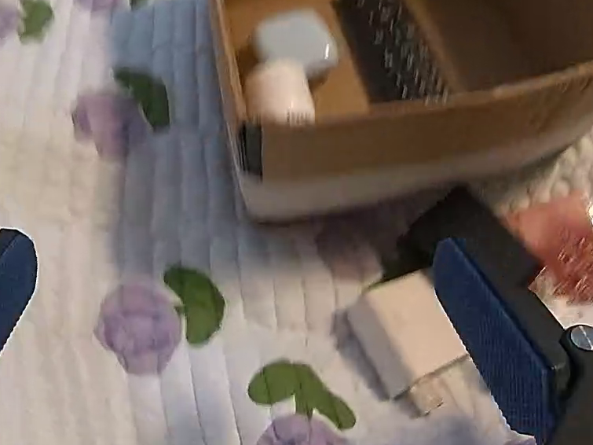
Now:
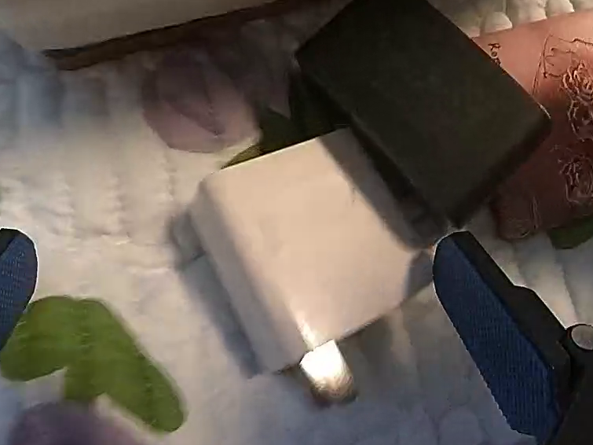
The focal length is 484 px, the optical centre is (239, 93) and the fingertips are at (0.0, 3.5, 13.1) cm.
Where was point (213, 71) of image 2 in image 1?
[357, 234]
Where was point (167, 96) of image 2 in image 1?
[332, 248]
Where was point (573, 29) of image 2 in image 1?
[566, 205]
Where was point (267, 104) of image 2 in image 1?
[388, 253]
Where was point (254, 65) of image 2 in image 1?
[380, 231]
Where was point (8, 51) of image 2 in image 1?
[226, 212]
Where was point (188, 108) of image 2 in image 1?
[345, 255]
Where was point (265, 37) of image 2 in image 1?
[386, 214]
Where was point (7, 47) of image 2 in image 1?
[226, 209]
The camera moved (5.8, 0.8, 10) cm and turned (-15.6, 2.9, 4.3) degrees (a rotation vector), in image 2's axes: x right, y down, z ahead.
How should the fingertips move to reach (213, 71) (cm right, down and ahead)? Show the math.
Same point in image 1: (357, 234)
Lens distortion: too large to triangulate
Depth ≈ 14.1 cm
Right of the camera = (x − centre x) × depth / focal length = (213 − 239) × 14.1 / 484 = -0.8 cm
Down from the camera = (y − centre y) × depth / focal length = (71 − 93) × 14.1 / 484 = -0.6 cm
From the fingertips = (right, down, depth) − fingertips = (-0.8, -0.6, 14.1) − (0.0, 3.5, 13.1) = (-0.8, -4.1, 1.0) cm
If I closed now, would that point be between the fingertips? no
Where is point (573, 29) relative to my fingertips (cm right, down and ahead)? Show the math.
Same point in image 1: (566, 205)
Lens distortion: too large to triangulate
Depth ≈ 13.9 cm
Right of the camera ≈ 11.7 cm
Down from the camera ≈ -2.2 cm
From the fingertips = (right, down, depth) − fingertips = (11.7, -2.2, 13.9) − (0.0, 3.5, 13.1) = (11.7, -5.7, 0.8) cm
If I closed now, would that point be between the fingertips? no
